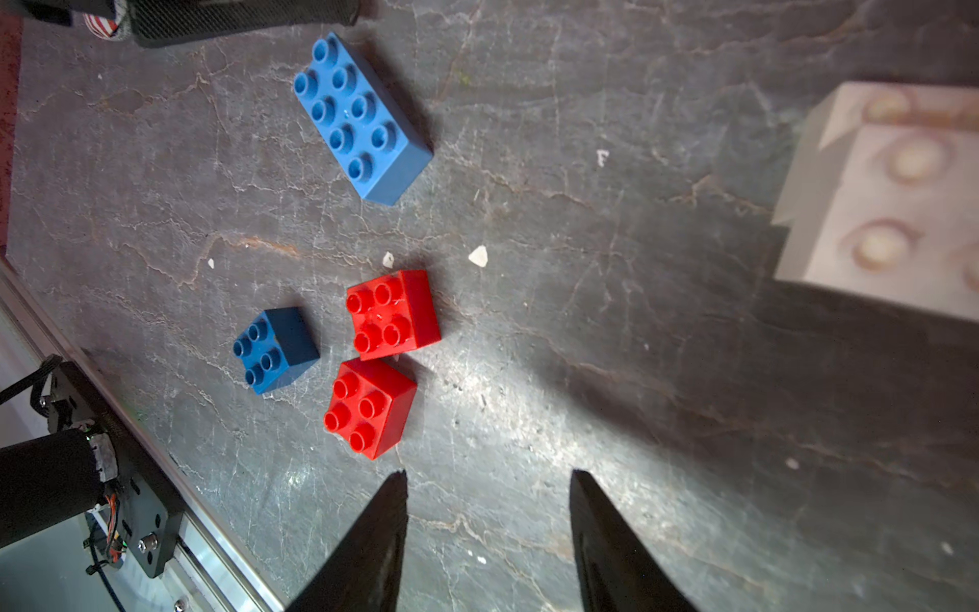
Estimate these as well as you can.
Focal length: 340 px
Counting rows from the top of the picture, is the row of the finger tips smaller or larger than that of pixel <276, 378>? Larger
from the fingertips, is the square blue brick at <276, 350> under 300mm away Yes
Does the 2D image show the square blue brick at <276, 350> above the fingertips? Yes
